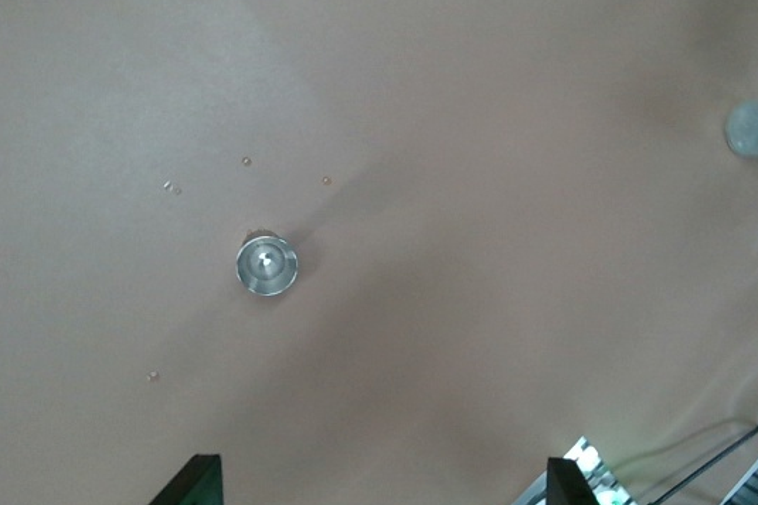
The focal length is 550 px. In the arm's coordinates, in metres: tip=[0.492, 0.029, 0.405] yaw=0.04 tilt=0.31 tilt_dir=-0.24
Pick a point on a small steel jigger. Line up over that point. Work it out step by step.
Small steel jigger: at (268, 265)
Where the gripper would land: (292, 255)
Error right in the image ≈ -0.026 m
Error up in the image ≈ 0.011 m
Image right, in the arm's axes = (cos(yaw), sin(yaw)) = (cos(0.04), sin(0.04)) = (0.999, 0.040)
Image up, in the arm's axes = (-sin(yaw), cos(yaw)) = (-0.040, 0.999)
Move = error right × image right + error up × image up = -0.026 × (0.999, 0.040) + 0.011 × (-0.040, 0.999) = (-0.026, 0.010) m
Target = tip + move = (0.492, 0.029) + (-0.026, 0.010) = (0.466, 0.039) m
Length of the move = √((-0.026)² + 0.010²) = 0.028 m
Lined up before moving (within 0.02 m)? 0.028 ≥ 0.02, so no
